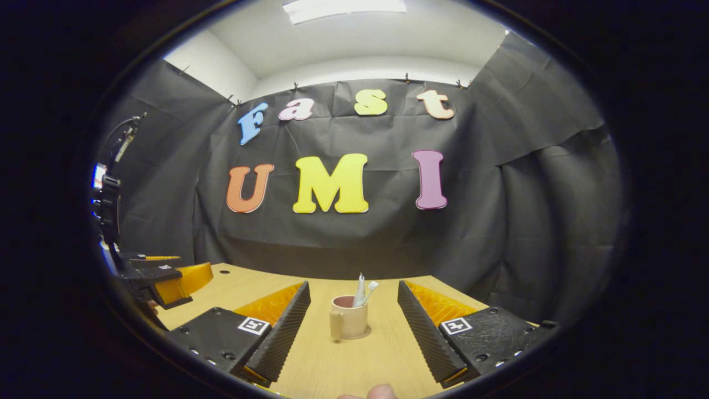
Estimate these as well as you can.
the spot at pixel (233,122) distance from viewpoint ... 39.8 inches
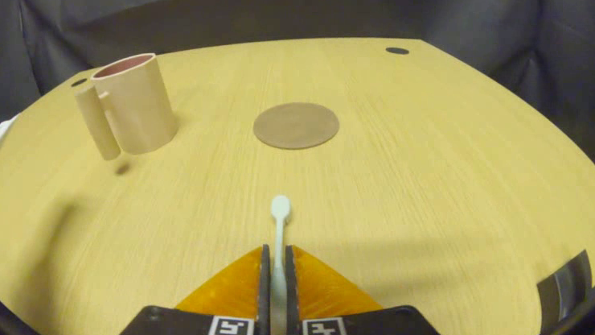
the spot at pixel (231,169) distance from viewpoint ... 8.3 inches
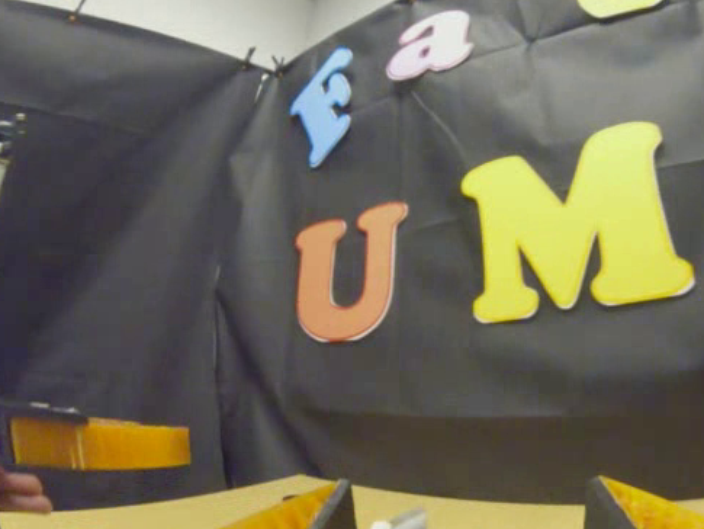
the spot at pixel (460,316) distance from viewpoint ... 29.9 inches
